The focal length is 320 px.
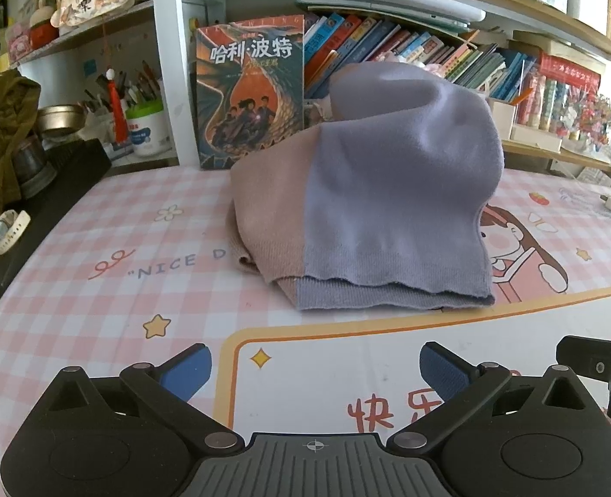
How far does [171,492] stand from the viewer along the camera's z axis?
40 mm

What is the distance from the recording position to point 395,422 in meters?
0.177

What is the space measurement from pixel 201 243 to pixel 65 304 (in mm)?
166

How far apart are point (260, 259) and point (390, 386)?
0.490 feet

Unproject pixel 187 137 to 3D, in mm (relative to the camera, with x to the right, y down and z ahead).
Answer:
(-191, -180, 475)

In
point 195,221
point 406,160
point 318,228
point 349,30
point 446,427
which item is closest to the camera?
point 446,427

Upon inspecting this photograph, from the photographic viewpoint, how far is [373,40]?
45.8cm

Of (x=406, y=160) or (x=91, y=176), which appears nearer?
(x=406, y=160)

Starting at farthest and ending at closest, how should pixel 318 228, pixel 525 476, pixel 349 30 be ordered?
pixel 349 30 → pixel 318 228 → pixel 525 476

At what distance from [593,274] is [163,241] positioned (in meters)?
0.507

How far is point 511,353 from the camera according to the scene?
0.207 meters

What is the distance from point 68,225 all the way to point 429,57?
655 mm

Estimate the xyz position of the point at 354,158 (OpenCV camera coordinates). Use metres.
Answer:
(0.048, -0.089, 0.306)

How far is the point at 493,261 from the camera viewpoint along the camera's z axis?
0.970 feet

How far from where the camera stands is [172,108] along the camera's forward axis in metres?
0.447

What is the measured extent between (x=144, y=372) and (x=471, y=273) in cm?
27.5

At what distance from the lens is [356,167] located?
1.017ft

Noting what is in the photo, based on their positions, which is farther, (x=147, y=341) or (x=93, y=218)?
(x=93, y=218)

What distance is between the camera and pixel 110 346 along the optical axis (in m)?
0.226

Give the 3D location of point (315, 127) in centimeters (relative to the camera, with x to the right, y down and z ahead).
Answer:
(1.0, -12.3, 31.6)

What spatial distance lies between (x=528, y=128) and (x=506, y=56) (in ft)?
0.511

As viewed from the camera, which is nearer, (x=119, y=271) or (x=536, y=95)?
(x=119, y=271)

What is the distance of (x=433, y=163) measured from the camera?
10.79 inches
